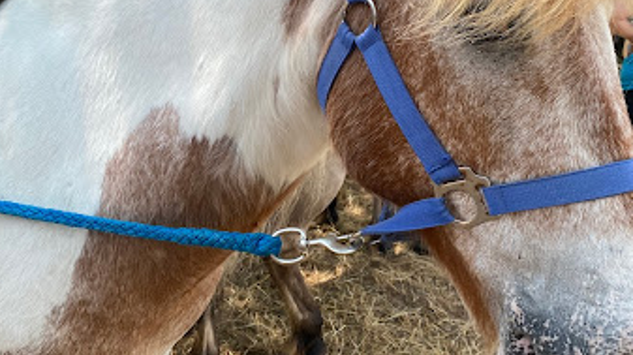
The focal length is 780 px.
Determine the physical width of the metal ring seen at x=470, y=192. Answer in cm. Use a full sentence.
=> The physical width of the metal ring seen at x=470, y=192 comes out to 5.4 cm.
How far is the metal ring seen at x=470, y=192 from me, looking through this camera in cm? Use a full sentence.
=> The metal ring seen at x=470, y=192 lies at roughly 72.9 cm from the camera.
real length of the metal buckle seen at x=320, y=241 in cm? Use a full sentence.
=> The true length of the metal buckle seen at x=320, y=241, not its pixel size, is 11.3 cm.
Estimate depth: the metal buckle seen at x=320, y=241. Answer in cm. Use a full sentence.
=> The range from the camera to the metal buckle seen at x=320, y=241 is 88.0 cm.
